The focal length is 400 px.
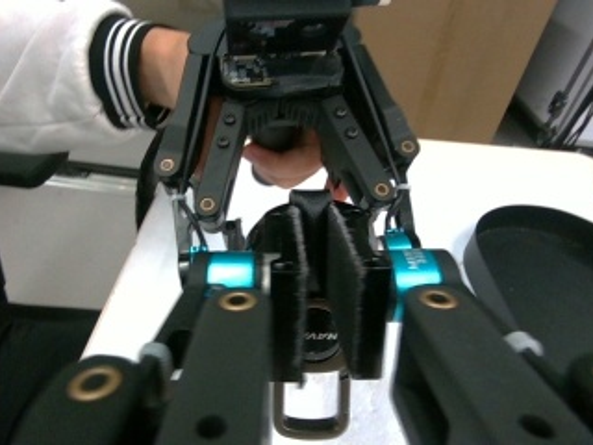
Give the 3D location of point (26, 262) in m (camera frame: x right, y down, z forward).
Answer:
(-0.866, 0.128, 1.232)

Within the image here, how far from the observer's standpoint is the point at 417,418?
0.071 meters

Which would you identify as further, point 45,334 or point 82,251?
point 82,251

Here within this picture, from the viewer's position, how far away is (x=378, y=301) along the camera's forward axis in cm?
8.6

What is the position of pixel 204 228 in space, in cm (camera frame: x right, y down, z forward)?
(-3.4, 0.2, 14.6)

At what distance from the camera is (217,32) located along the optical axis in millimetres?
174

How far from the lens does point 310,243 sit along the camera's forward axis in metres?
0.117

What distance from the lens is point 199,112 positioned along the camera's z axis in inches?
6.39

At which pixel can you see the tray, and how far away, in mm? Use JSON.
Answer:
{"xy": [562, 279], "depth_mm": 373}

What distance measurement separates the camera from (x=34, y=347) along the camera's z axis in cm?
42.5

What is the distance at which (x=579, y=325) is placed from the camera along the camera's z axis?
0.331m

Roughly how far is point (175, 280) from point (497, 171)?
0.420 metres

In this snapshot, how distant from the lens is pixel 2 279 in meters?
0.586

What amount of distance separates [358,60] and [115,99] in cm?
17.9

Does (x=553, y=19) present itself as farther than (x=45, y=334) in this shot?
Yes

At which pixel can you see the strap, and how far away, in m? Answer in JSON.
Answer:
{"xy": [310, 210], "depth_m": 0.122}

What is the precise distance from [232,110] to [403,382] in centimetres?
12.3

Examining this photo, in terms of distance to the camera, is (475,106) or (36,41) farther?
(475,106)

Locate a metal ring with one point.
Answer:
(277, 421)

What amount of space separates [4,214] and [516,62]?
220.6 centimetres
